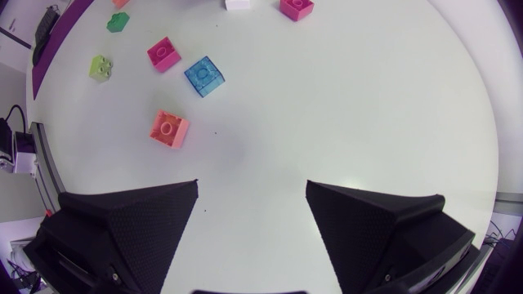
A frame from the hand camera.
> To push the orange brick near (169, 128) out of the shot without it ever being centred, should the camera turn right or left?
right
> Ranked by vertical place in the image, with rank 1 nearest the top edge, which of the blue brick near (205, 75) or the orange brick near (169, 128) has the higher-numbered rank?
the orange brick
